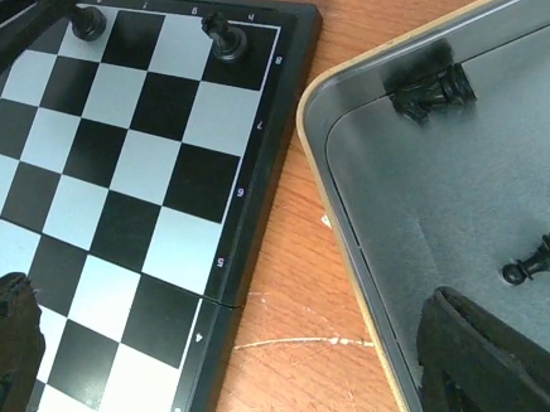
<question>How big is the gap between the gripper tips and the board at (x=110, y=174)? (Unit: cm) Round it. Answer in JSON.</question>
<answer>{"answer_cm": 16}</answer>
